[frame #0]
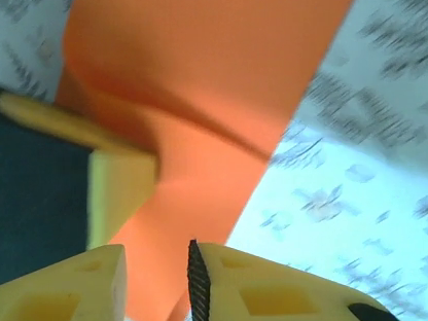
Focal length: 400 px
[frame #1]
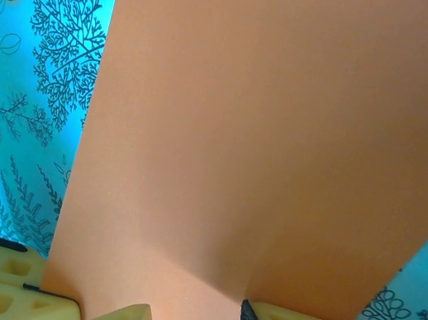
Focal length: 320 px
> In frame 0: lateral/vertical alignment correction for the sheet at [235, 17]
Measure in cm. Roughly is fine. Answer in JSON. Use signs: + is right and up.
{"right_cm": 3, "up_cm": 4}
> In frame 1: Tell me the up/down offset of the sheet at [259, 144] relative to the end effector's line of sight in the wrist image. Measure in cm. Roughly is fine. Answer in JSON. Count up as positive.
{"up_cm": 5}
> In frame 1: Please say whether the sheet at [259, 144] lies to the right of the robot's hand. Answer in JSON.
{"estimate": true}
